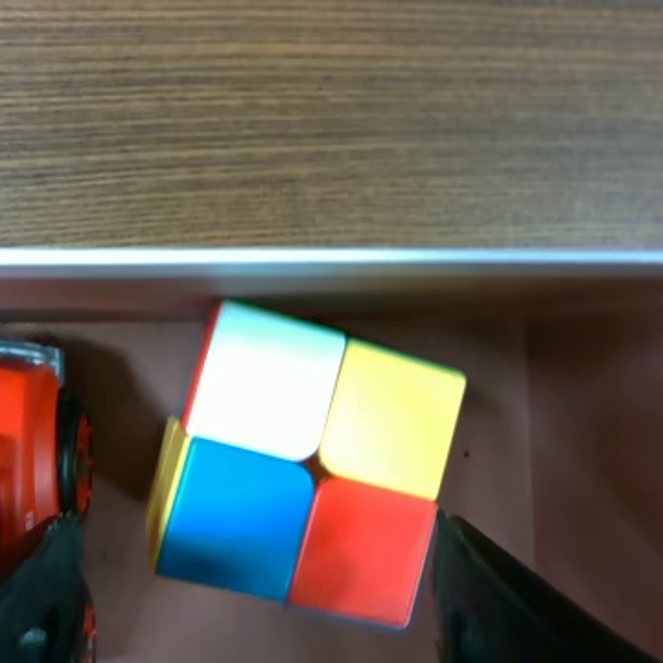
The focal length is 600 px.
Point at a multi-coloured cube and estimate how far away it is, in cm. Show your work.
Pixel: (310, 398)
Edges: (270, 597), (336, 333)
Apparent span = sqrt((336 - 270)^2 + (597 - 333)^2) = 272 px
True span ≈ 4.9 cm
Depth = focal length * true span / apparent span = 600 * 4.9 / 272 = 10.8 cm
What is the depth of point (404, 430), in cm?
11.1
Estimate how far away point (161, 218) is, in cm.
15.8
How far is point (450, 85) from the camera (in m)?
0.174
